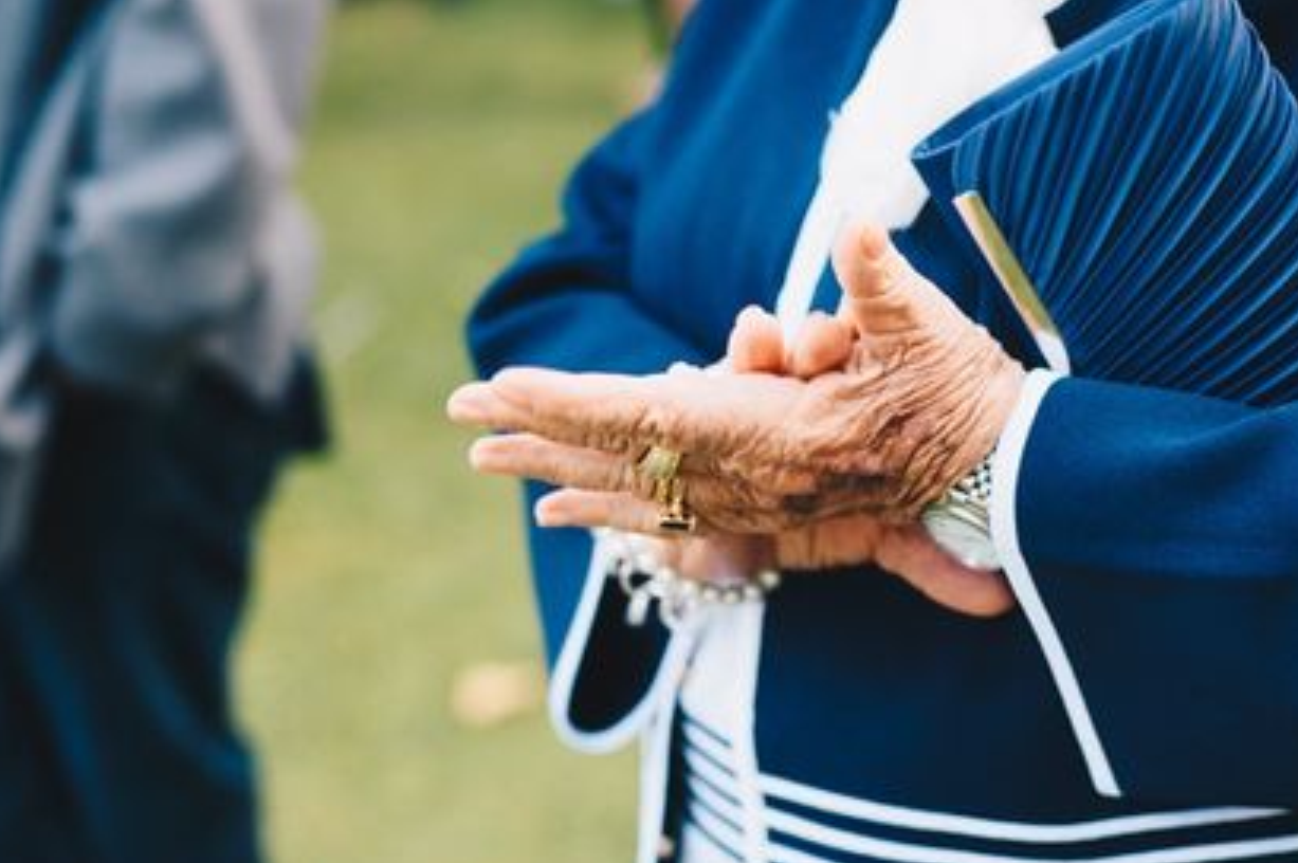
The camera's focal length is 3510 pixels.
From the viewpoint of this photo, the pleated navy clutch purse is one hundred thirteen centimetres away.
From the viewpoint of this photo, the pearl bracelet is one hundred twenty-seven centimetres away.
From the viewpoint of this photo, pixel [204, 36] is one hundred sixty-six centimetres away.
From the viewpoint of this photo, pixel [77, 356] is one hundred sixty-seven centimetres away.
From the viewpoint of this photo, pixel [979, 77] is one hundred seventeen centimetres away.
From the viewpoint of this photo, pixel [1048, 328] is one hundred seventeen centimetres away.
Measured in 3D, the distance from the pleated navy clutch purse seen at [1169, 210] to pixel [1048, 328] is six centimetres.
In the real scene, the pearl bracelet seen at [677, 585] and pixel [204, 36] are separated by fifty-two centimetres, point to point.
